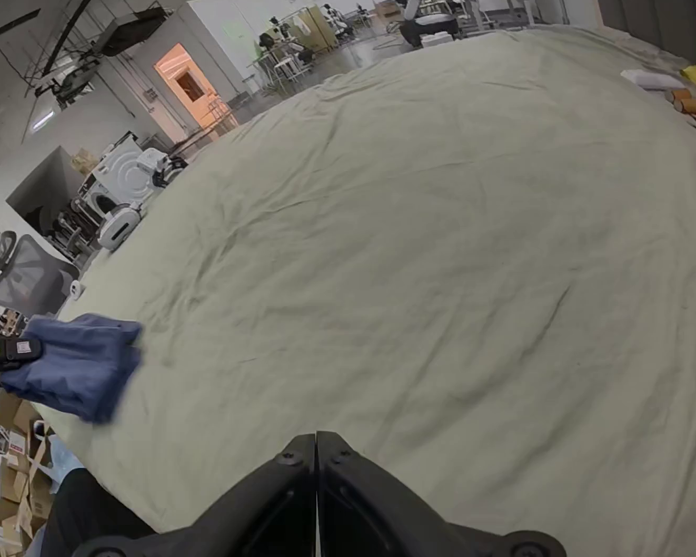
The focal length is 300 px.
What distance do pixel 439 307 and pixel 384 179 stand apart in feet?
0.586

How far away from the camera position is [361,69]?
0.792 metres

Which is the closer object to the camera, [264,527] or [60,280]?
[264,527]

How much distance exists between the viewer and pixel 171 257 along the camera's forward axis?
45.0 cm

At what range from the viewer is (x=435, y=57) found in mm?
606

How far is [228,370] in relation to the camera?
9.21 inches

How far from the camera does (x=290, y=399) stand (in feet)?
0.636

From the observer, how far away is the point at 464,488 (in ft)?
0.396

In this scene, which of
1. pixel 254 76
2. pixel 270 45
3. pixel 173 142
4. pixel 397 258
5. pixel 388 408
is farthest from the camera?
pixel 173 142

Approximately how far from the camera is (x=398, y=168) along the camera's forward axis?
32.1 centimetres

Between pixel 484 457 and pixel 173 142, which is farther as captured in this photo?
pixel 173 142

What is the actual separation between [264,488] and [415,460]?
10.6 cm

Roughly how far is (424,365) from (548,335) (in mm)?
79

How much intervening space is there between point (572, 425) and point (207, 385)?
271mm

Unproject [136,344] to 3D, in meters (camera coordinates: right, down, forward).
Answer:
(-0.287, 0.085, 0.332)

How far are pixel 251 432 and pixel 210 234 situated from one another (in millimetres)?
333

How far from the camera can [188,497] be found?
16.7cm

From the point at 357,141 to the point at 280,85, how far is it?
19.366ft

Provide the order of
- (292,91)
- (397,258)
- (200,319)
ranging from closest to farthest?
1. (397,258)
2. (200,319)
3. (292,91)

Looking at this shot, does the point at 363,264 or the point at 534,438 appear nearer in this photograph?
the point at 534,438

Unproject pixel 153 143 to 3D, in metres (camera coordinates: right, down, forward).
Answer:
(-4.786, -3.566, 6.042)

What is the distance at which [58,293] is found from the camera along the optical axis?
48.95 inches

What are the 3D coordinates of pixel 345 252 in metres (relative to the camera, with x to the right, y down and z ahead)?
(-0.002, -0.023, 0.266)
